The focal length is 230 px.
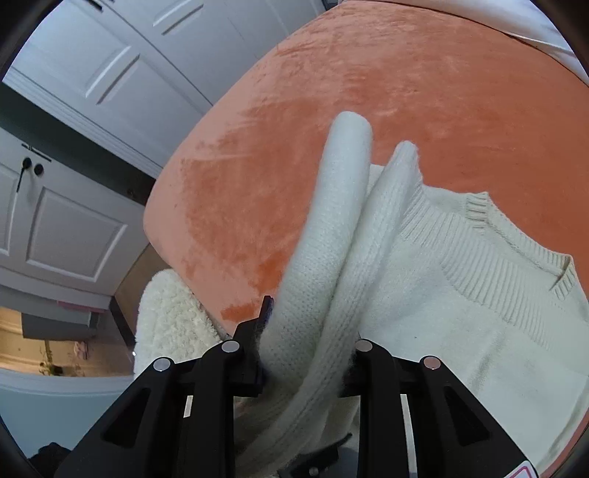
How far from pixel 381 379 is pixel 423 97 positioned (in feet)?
1.11

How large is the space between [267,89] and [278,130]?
0.411 feet

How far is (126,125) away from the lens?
62.1cm

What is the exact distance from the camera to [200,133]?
353 millimetres

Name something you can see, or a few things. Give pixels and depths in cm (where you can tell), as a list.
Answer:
- cream knitted sweater [460,302]
- orange plush bed cover [423,81]: 23.6 cm

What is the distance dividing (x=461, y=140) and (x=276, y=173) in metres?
0.24

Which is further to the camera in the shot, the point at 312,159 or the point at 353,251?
the point at 312,159

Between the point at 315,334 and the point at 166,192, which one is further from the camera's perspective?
the point at 166,192

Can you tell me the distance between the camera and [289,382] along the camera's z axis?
0.08 meters

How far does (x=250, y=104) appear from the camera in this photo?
329 mm

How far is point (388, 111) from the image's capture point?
0.792 ft

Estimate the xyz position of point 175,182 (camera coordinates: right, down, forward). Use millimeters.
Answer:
(-202, -105, 335)

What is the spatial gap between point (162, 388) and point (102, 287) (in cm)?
154.3

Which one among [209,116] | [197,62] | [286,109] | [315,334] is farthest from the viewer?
[197,62]

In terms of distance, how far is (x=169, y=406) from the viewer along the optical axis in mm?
51

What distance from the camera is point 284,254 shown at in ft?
0.76

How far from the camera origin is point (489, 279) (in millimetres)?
143

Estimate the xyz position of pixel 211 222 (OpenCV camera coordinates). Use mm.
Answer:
(-108, -29, 278)
